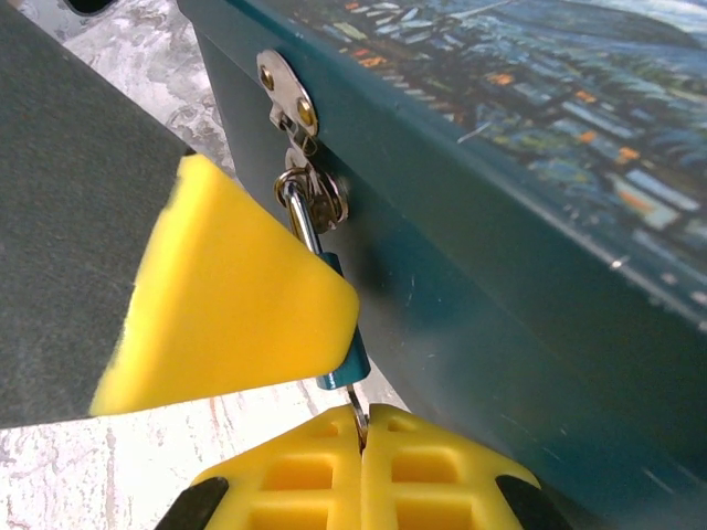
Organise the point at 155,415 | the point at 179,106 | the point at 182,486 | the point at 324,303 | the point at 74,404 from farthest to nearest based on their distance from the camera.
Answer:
the point at 179,106 > the point at 155,415 > the point at 182,486 > the point at 324,303 > the point at 74,404

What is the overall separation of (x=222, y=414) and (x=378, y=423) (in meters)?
0.120

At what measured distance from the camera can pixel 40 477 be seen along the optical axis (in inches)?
7.91

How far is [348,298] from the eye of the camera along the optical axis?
3.07 inches

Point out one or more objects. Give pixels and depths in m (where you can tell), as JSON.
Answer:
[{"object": "painted box", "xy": [519, 166]}, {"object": "key", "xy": [356, 404], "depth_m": 0.087}, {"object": "padlock", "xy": [340, 373], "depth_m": 0.082}]

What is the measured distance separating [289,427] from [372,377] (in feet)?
0.125

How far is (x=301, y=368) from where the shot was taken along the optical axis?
0.237ft

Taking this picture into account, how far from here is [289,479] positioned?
7.4 centimetres

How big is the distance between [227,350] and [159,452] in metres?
0.155

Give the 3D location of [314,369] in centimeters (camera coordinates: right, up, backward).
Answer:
(-0.7, -1.8, -7.5)

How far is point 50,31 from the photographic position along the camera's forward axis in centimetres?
51.5

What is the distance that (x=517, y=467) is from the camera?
0.066 m

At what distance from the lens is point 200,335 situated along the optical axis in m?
0.057

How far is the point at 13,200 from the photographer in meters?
0.047

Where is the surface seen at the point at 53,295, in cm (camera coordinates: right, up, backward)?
(-3.4, -0.3, -4.8)

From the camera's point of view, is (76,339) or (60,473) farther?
(60,473)

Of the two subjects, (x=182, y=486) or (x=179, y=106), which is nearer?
(x=182, y=486)

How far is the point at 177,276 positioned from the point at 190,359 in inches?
0.45
